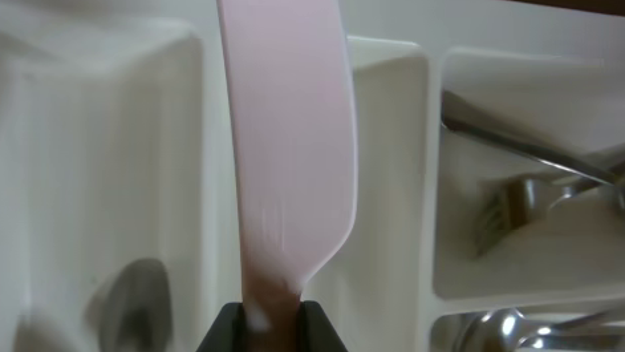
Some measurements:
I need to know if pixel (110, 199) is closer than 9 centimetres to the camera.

nope

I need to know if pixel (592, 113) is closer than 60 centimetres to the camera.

yep

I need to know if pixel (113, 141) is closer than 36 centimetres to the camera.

yep

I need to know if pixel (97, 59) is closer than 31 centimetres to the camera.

yep

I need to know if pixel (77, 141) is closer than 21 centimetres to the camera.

yep

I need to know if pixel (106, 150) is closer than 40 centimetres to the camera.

yep

